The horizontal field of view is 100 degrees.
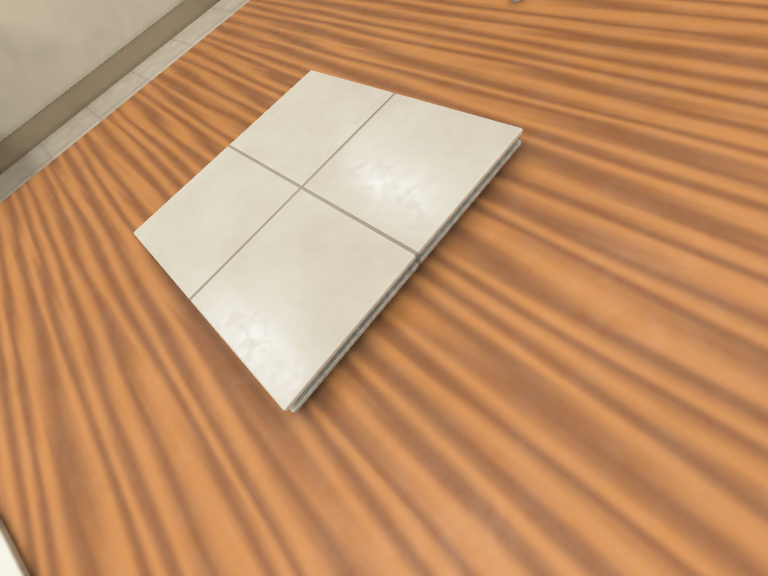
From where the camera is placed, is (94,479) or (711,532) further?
(94,479)

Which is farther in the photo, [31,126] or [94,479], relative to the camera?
[31,126]

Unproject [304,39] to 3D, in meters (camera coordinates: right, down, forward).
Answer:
(-0.256, -0.802, 1.044)

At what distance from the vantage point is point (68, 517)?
1.694 ft

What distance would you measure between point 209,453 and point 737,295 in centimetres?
76.0

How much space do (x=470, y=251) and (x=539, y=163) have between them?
0.214 metres

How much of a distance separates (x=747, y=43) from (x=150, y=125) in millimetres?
1500

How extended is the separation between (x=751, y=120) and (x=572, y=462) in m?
0.598

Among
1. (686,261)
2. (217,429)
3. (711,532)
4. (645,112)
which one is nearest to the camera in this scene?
(711,532)

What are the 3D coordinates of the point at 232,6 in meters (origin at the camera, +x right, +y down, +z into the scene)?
(-1.696, -3.152, 3.624)

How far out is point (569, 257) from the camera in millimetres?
485

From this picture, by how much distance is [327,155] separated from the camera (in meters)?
0.672

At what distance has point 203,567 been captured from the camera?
1.414 feet

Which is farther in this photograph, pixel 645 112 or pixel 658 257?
pixel 645 112

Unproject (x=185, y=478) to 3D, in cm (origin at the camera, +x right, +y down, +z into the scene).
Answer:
(-30.2, 29.0, 49.3)

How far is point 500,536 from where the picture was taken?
1.192ft

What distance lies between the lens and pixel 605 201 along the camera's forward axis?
0.510 metres

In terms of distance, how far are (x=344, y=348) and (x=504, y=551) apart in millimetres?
308

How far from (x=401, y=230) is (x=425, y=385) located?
246mm

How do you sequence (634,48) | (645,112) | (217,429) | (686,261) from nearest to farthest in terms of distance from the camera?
(686,261)
(217,429)
(645,112)
(634,48)

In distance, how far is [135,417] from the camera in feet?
1.861

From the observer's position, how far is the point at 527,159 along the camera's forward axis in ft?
1.929

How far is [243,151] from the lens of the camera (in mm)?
763
